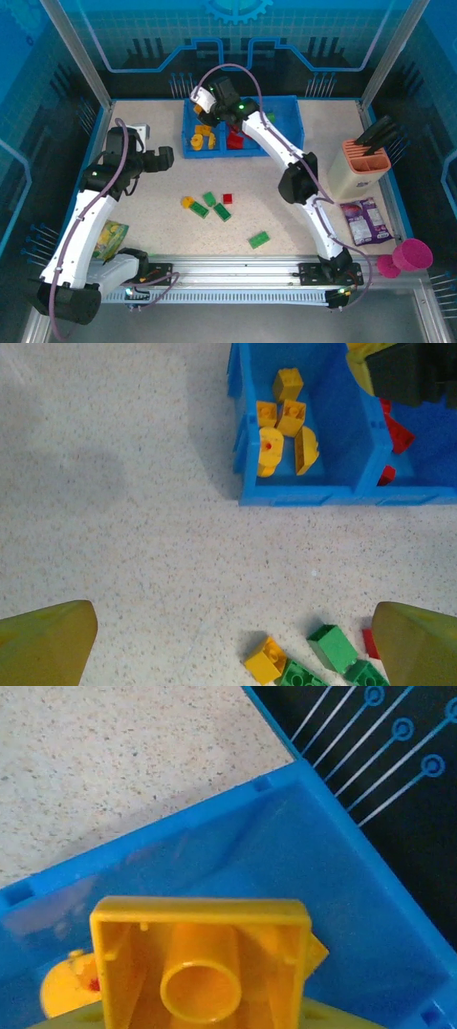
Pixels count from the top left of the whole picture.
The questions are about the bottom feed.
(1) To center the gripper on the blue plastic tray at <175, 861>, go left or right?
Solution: left
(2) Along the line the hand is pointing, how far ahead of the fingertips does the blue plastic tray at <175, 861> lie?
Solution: ~14.5 cm
